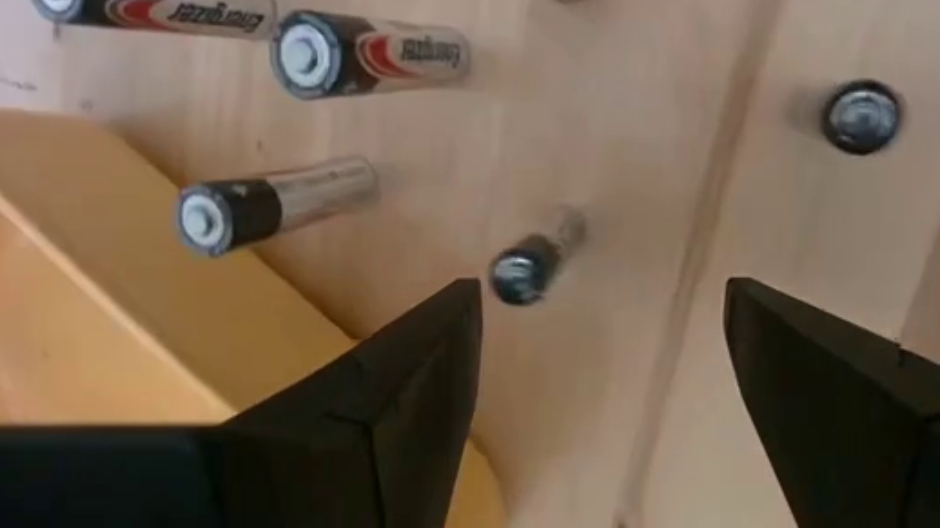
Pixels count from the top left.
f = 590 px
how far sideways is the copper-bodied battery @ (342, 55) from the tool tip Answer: 0.045 m to the left.
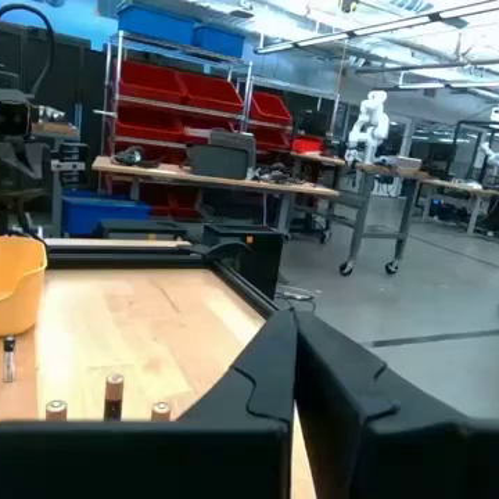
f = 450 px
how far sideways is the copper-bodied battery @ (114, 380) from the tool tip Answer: 0.123 m to the left.
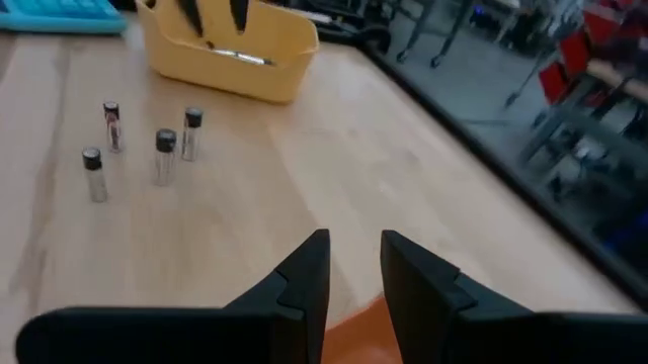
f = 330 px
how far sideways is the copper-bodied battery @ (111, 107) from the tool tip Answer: 0.176 m to the left.
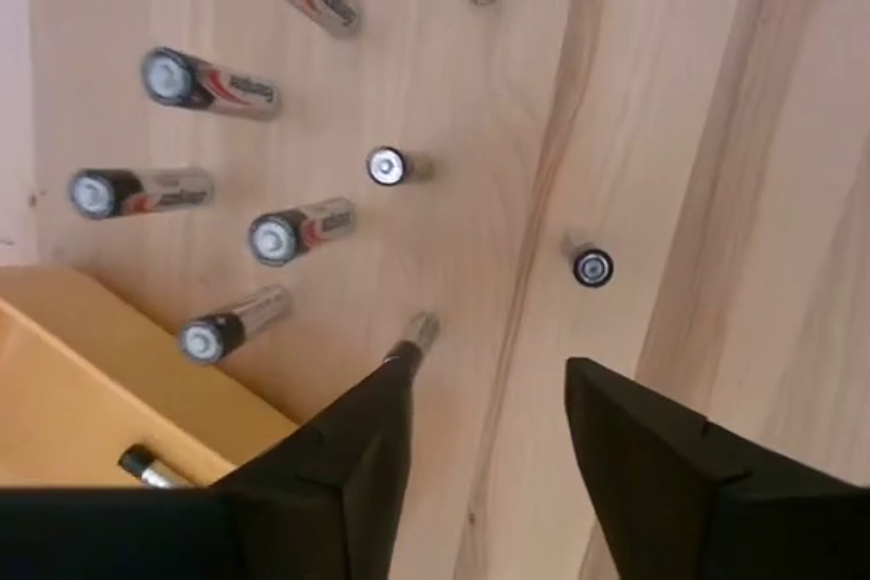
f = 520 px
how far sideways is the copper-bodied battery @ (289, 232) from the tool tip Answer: 0.052 m to the left.
